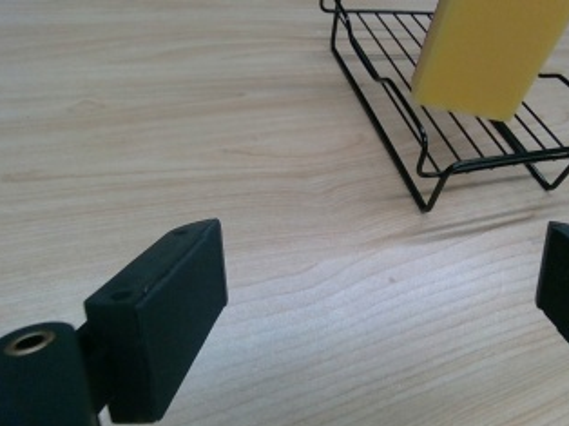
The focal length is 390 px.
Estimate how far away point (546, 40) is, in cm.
22.2
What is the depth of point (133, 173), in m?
0.229
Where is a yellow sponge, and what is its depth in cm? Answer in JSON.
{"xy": [491, 37], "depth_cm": 22.2}
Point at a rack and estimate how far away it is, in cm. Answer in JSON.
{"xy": [468, 144], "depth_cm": 30.3}
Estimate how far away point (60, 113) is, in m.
0.247
